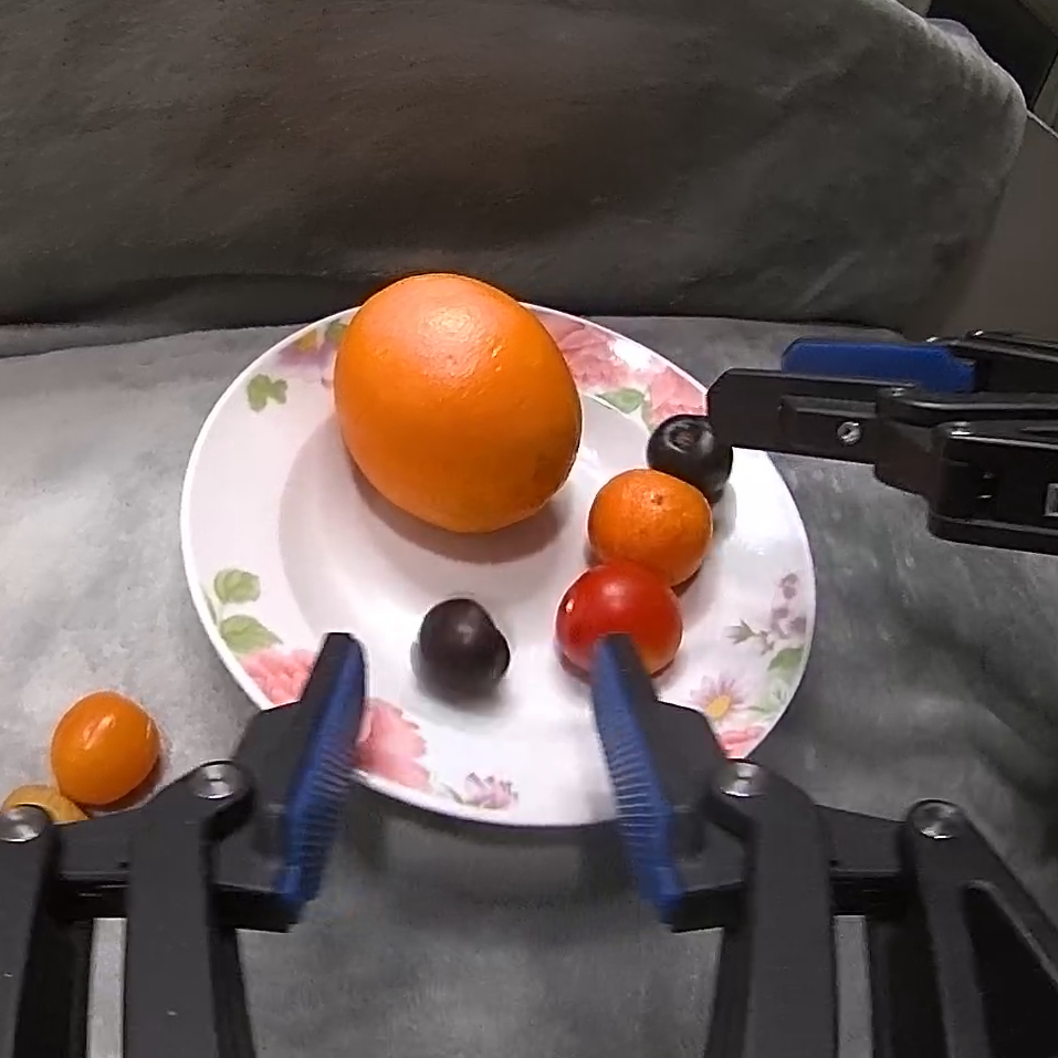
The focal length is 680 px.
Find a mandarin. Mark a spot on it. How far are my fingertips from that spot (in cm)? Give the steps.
Where the fingertips would meet: at (478, 653), depth ~ 13.1 cm
Mandarin: at (650, 523), depth ~ 18.3 cm
Ahead = object depth - fingertip depth = 18.3 - 13.1 = 5.2 cm
Right of the fingertips ~ 4.7 cm
Down from the fingertips ~ -2.2 cm
Distance = sqrt(ahead**2 + right**2 + down**2) = sqrt(5.2**2 + 4.7**2 + (-2.2)**2) = 7.3 cm
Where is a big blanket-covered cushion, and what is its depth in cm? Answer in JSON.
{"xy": [272, 72], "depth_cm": 17.9}
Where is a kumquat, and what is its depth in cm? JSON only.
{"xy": [105, 746], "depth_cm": 12.8}
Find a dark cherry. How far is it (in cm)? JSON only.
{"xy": [461, 646], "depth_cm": 15.0}
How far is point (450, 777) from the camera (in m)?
0.133
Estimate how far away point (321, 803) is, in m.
0.082
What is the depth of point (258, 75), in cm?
17.8
